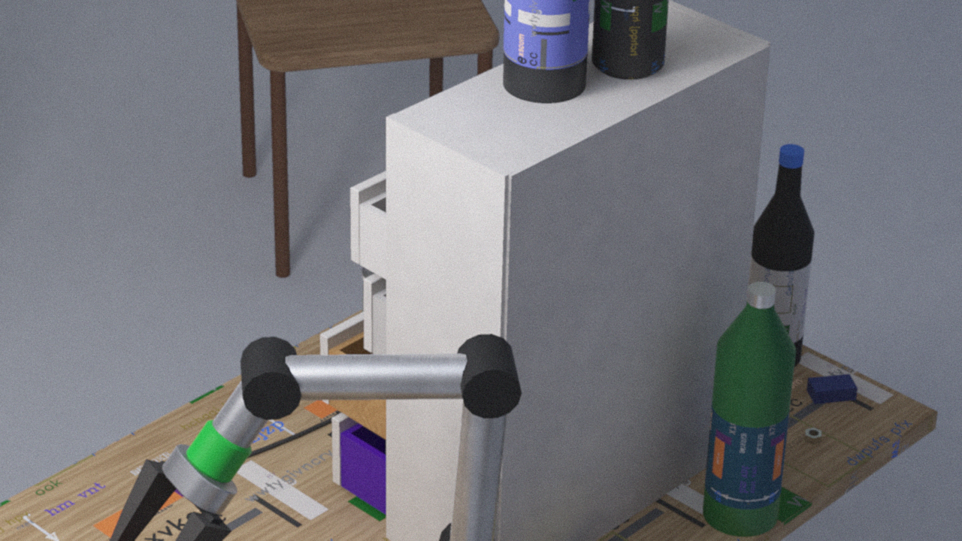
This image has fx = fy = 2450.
Input: Compare the depth of the bottle at (785, 246) and the point at (53, 137); which is closer to the camera?
Output: bottle at (785, 246)
Input: Tell me how far into the scene the block at (832, 388) sits, measured from the camera. In feet, please. Number only.
Output: 10.0
Input: Tell me the distance from the viewpoint to the nut at (813, 436). In feet, please. Number only.
Output: 9.8
Input: How far back from the lens is the point at (896, 223), in feet? Number only.
Output: 15.7
Input: Could you estimate how much farther the point at (591, 484) is from the camera than the point at (294, 362), in feet? Number only.
Output: 1.2
Input: Answer this for the image: the point at (943, 144) closer to the camera than the point at (611, 168)? True or false?
Output: false
Input: From this vantage point, how far off is the point at (628, 428), in feet? Number only.
Output: 9.1
Input: Estimate the true distance between the block at (832, 388) and the point at (53, 137). In feet, please. Number only.
Output: 7.8
